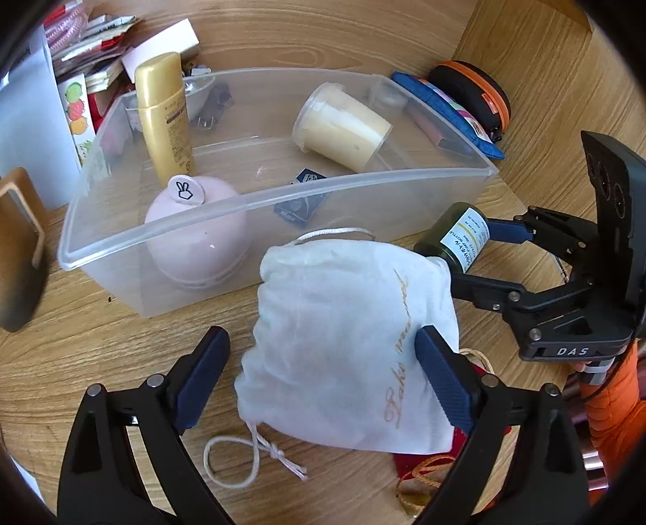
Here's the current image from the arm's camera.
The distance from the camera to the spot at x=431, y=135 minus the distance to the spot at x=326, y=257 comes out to 4 inches.
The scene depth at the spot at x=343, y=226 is 5 inches.
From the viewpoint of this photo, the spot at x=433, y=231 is 6 inches away.
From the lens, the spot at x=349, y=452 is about 4 inches away.
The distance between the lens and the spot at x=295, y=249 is 4 inches.
